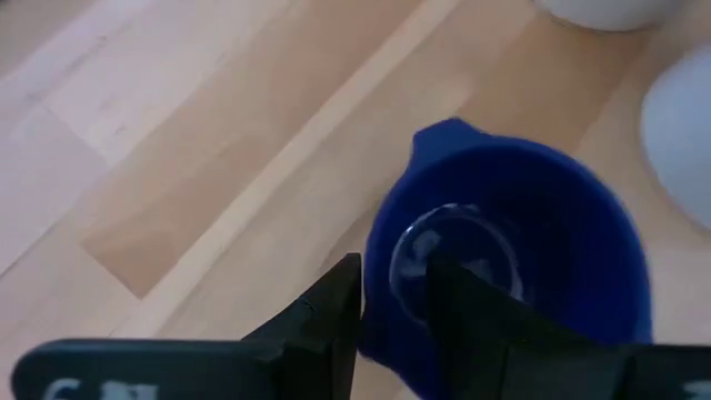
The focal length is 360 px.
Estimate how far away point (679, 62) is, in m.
0.156
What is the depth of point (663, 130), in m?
0.143
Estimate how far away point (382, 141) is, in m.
0.148
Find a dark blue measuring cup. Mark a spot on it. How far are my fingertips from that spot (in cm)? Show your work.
Where the fingertips would meet: pixel (392, 266), depth ≈ 11.0 cm
Dark blue measuring cup: pixel (494, 200), depth ≈ 12.1 cm
Forward = object depth − fingertip depth = 12.1 − 11.0 = 1.1 cm
Right of the fingertips ≈ 3.6 cm
Down from the fingertips ≈ -2.0 cm
Total distance = √(forward² + right² + down²) = √(1.1² + 3.6² + (-2.0)²) = 4.3 cm
